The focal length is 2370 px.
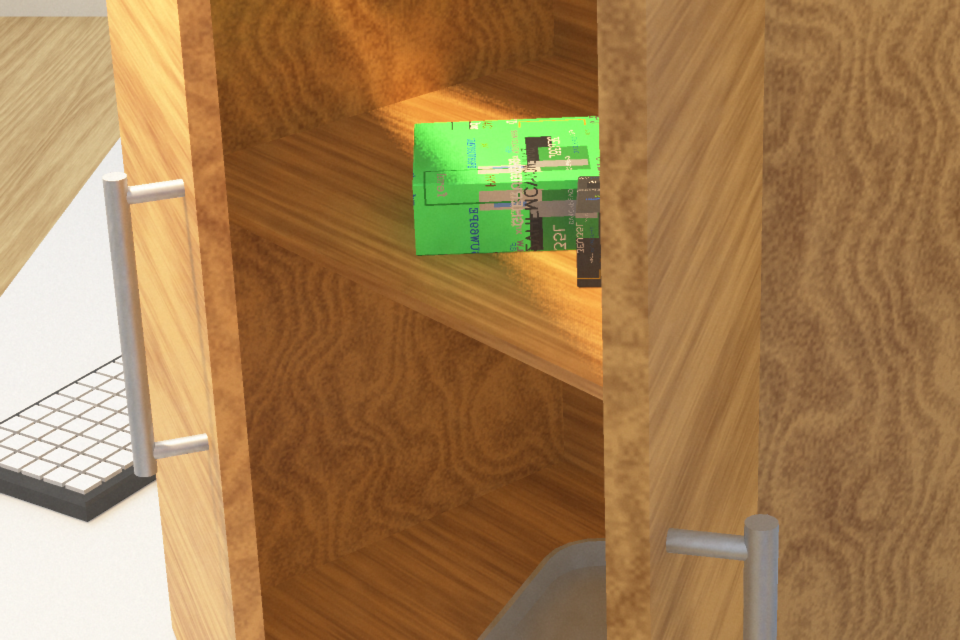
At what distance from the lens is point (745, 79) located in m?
0.839

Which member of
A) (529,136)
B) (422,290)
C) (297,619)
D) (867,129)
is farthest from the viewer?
(297,619)

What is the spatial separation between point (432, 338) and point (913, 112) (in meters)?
0.508

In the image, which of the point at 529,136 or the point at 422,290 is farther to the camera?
the point at 529,136

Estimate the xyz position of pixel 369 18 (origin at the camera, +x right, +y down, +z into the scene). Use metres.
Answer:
(-0.061, -0.166, 1.310)

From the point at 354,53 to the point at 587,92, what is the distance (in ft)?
0.447

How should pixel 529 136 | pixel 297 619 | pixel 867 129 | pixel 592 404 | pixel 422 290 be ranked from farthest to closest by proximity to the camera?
pixel 592 404 → pixel 297 619 → pixel 529 136 → pixel 422 290 → pixel 867 129

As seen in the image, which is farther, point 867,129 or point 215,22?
point 215,22

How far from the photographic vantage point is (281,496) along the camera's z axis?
1375 millimetres

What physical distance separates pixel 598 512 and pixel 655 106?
0.795m

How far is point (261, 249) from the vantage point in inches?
51.58

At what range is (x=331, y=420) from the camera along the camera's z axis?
1382 mm

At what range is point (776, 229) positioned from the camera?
0.926m

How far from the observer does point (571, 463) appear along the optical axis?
4.978ft

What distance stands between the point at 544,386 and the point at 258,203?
1.103 feet

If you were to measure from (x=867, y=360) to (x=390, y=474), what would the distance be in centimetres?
49.3

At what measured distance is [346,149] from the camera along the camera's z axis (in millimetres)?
1275

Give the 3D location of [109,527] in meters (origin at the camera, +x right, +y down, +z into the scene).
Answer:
(-0.231, 0.129, 1.476)

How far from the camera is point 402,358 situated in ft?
4.606

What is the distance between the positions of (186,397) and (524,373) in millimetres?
360

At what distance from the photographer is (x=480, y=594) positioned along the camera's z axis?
54.16 inches

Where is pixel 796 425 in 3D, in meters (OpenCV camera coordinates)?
(0.130, 0.043, 0.972)

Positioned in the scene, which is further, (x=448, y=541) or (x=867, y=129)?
(x=448, y=541)
